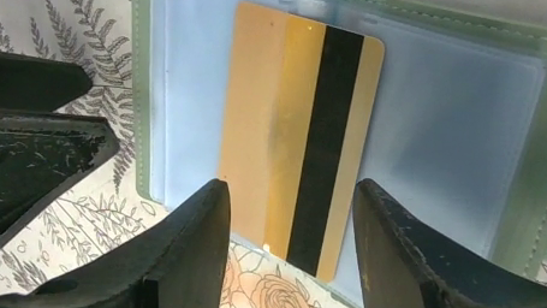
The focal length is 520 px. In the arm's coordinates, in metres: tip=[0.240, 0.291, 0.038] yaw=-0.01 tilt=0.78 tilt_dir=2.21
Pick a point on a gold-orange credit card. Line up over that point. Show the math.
Gold-orange credit card: at (304, 67)
Going straight down, the gripper lands at: (327, 167)
Error right in the picture ≈ -0.009 m
Error up in the picture ≈ 0.031 m
Picture right, in the arm's axes = (cos(yaw), sin(yaw)) = (cos(-0.01), sin(-0.01)) = (1.000, -0.010)
Picture up, in the arm's axes = (-sin(yaw), cos(yaw)) = (0.010, 1.000)
Move = error right × picture right + error up × picture up = -0.009 × (1.000, -0.010) + 0.031 × (0.010, 1.000) = (-0.009, 0.031) m
Target = tip + move = (0.240, 0.291) + (-0.009, 0.031) = (0.231, 0.322) m
Length of the move = √((-0.009)² + 0.031²) = 0.032 m
Lined up before the move (within 0.02 m)? 0.032 ≥ 0.02, so no
